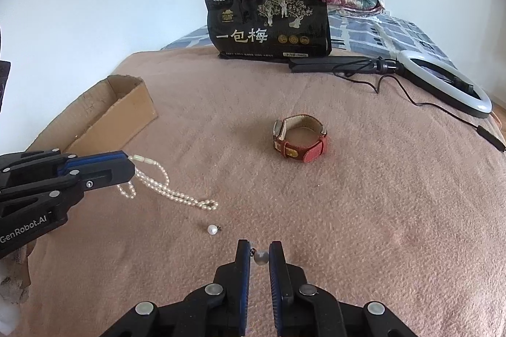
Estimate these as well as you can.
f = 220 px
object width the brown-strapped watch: 5.4 cm.
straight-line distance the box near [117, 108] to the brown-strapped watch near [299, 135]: 23.2 cm.
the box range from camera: 23.6 cm.
